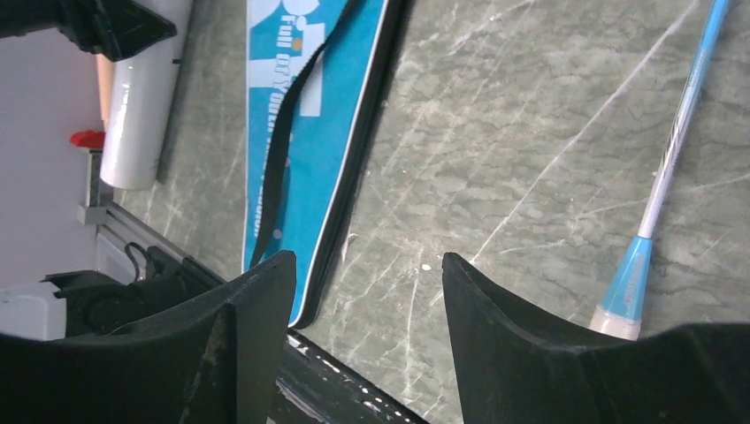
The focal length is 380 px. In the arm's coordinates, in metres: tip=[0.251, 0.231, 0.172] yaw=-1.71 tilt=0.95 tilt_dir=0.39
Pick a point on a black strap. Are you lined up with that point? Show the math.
Black strap: pixel (271, 194)
Spot straight below the gripper: (503, 218)
Gap right in the picture ≈ -0.224 m
Gap up in the picture ≈ 0.012 m
Picture right, in the arm's axes = (cos(yaw), sin(yaw)) = (cos(-1.71), sin(-1.71)) = (-0.139, -0.990)
Picture up, in the arm's axes = (-sin(yaw), cos(yaw)) = (0.990, -0.139)
Move = gap right · picture right + gap up · picture up = -0.224 · (-0.139, -0.990) + 0.012 · (0.990, -0.139) = (0.043, 0.220) m
Target = tip + move = (0.251, 0.231) + (0.043, 0.220) = (0.294, 0.451) m
Distance to move = √(0.043² + 0.220²) = 0.224 m
Lined up (within 0.02 m)? 0.224 ≥ 0.02, so no
